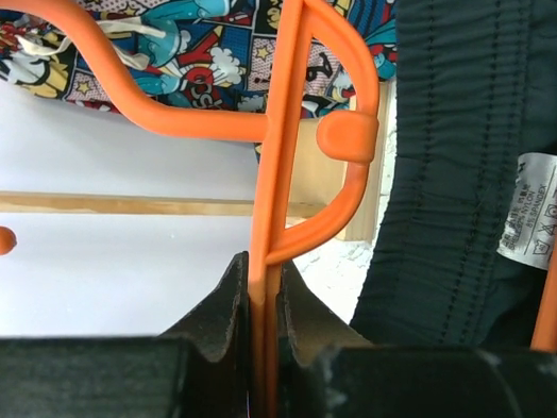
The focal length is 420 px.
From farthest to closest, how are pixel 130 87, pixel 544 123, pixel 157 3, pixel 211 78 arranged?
pixel 211 78 > pixel 157 3 > pixel 544 123 > pixel 130 87

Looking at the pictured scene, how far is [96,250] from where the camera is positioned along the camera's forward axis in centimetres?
58.5

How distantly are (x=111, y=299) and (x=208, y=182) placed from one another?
23.5 centimetres

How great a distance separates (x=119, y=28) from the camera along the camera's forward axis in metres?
0.474

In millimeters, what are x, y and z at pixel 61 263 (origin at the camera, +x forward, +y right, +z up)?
(559, -297, -74)

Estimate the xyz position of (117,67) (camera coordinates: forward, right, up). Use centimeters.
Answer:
(8.9, -3.5, 3.1)

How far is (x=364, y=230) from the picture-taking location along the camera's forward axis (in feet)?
1.753

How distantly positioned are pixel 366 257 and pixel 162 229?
308 millimetres

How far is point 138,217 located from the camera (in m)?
0.621

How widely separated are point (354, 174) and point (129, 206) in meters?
0.414

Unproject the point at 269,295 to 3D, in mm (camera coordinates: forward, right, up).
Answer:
(100, -2, -21)

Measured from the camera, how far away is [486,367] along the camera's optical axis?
3.3 cm

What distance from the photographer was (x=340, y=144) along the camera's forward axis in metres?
0.090

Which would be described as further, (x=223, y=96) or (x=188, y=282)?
(x=223, y=96)

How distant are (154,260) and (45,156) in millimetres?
210

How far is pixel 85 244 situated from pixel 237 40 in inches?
13.68

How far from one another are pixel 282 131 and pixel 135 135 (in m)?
0.589

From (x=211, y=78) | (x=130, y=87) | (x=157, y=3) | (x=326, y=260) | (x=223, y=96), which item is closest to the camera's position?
(x=130, y=87)

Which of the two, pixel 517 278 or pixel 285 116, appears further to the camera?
pixel 517 278

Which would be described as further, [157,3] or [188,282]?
[188,282]

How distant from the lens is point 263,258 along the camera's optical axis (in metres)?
0.098

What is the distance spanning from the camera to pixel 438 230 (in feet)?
0.512

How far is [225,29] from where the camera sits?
20.65 inches
